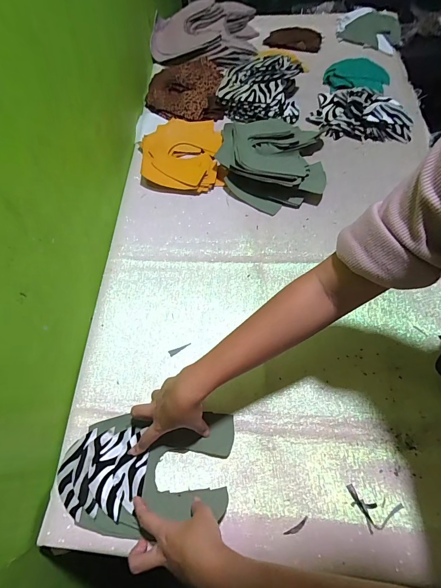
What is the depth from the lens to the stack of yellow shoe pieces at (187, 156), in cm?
68.2
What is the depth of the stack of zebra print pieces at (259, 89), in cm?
72.2
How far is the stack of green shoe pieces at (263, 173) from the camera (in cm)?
64.2
